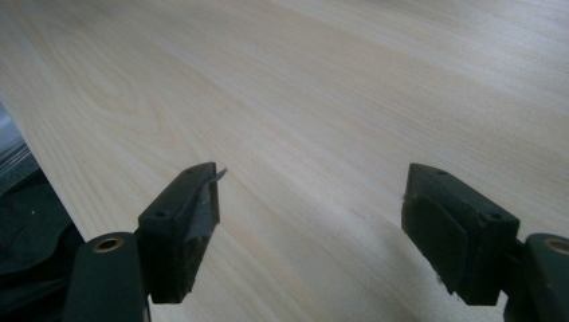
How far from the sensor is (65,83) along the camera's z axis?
8.53 inches

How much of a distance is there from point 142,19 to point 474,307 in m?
0.29

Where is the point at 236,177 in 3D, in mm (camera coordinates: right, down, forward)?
(-24, 9, 149)

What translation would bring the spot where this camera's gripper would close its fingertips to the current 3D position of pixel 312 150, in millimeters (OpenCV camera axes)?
(5, -12, 36)

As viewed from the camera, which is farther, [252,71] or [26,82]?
[26,82]

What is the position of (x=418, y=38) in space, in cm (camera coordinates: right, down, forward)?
(8.0, -7.3, 17.2)

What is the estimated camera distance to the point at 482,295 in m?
0.07

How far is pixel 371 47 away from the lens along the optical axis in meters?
0.18

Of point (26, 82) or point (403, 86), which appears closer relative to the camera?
point (403, 86)

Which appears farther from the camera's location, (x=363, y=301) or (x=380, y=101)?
(x=380, y=101)

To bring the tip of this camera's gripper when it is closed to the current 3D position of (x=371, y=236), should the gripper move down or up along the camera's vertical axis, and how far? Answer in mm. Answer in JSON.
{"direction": "down", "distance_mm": 25}

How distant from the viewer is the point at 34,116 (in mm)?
205

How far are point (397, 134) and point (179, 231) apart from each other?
11.5 cm

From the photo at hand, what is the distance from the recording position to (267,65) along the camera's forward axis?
185mm

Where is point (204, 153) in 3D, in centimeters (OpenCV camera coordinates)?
(-4.3, -0.4, 16.0)

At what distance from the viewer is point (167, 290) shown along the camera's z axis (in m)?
0.07

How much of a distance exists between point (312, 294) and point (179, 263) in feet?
0.22

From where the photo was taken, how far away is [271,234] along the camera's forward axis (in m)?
0.13

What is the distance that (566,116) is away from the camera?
13.2cm

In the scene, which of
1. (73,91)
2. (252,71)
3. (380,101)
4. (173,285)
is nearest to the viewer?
(173,285)

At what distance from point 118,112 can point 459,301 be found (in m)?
0.21

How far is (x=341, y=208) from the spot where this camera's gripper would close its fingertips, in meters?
0.03

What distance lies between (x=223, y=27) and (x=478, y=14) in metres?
0.17

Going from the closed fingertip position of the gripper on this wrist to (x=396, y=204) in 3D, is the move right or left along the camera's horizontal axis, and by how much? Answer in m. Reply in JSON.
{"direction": "right", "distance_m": 0.040}

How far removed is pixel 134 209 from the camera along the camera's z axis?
0.15m

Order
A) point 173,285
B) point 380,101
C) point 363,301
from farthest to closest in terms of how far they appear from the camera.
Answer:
1. point 380,101
2. point 363,301
3. point 173,285

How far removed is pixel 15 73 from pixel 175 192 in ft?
0.86
